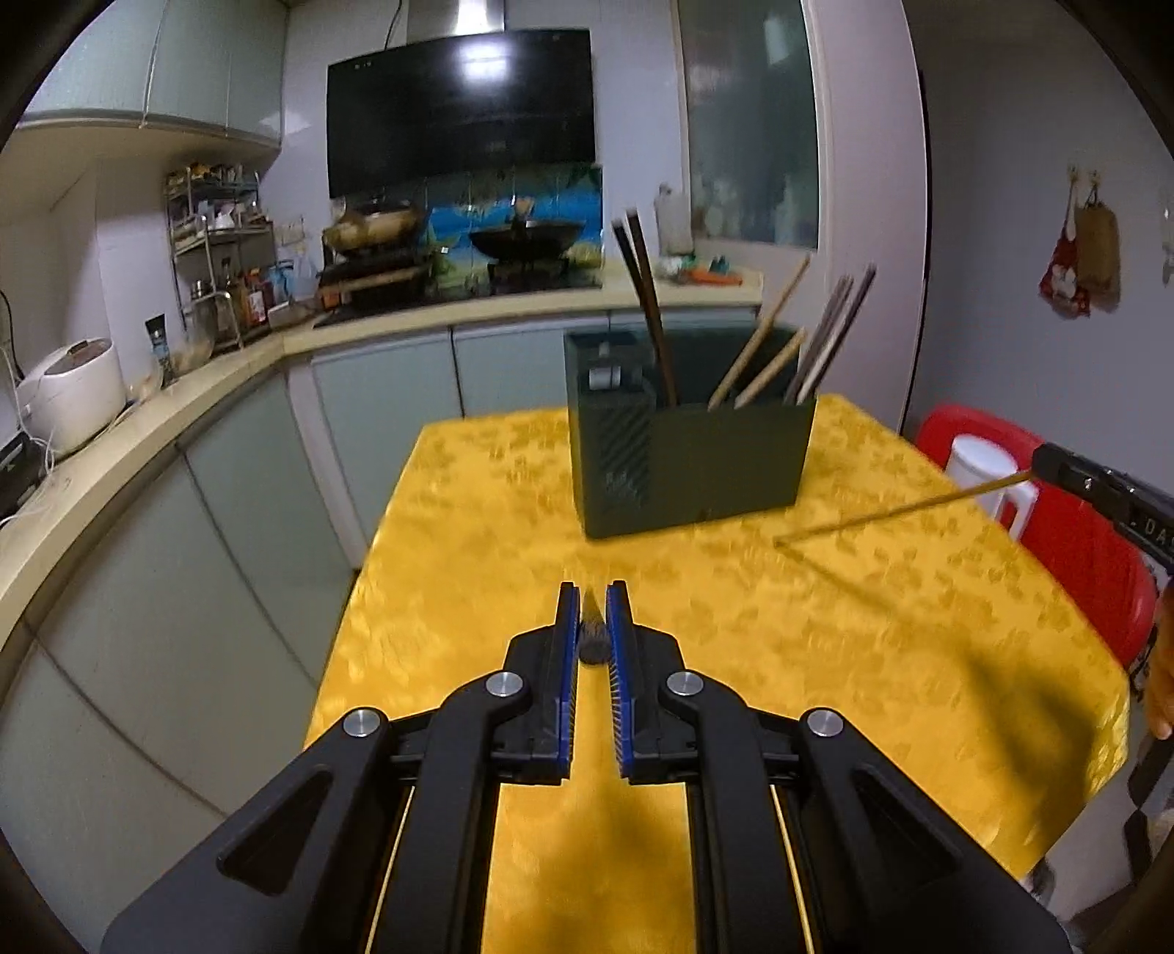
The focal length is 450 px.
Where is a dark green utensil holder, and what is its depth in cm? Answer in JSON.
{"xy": [650, 465], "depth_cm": 35.2}
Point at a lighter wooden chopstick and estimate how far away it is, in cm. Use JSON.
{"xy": [789, 352], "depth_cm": 30.6}
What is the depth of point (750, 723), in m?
0.07
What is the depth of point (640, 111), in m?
1.14
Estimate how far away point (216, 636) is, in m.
0.55
